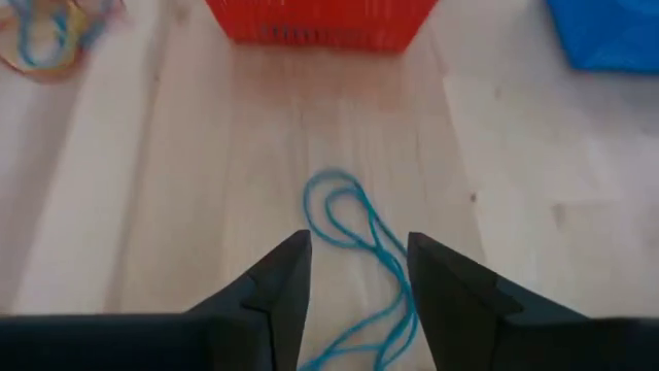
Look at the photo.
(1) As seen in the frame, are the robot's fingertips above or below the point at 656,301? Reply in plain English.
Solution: In the frame, the robot's fingertips are above the point at 656,301.
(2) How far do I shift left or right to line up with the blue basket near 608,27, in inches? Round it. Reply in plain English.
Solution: The horizontal offset in the image from the tool tip to the blue basket near 608,27 is 6 inches right.
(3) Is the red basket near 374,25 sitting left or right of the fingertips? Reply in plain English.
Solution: To line up with the red basket near 374,25, the gripper must shift right.
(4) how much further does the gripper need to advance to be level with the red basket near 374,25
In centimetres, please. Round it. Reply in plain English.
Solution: Measured along the approach axis, the fingertips are short of the red basket near 374,25 by 14 centimetres.
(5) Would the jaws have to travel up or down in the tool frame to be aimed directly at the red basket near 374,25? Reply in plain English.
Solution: For pointing at the red basket near 374,25, the required vertical shift in the gripper's frame is up.
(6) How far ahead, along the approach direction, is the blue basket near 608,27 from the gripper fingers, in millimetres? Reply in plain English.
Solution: Looking down the gripper's axis, the fingertips are behind the blue basket near 608,27 by 131 millimetres.
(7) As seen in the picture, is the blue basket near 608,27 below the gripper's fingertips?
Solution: No.
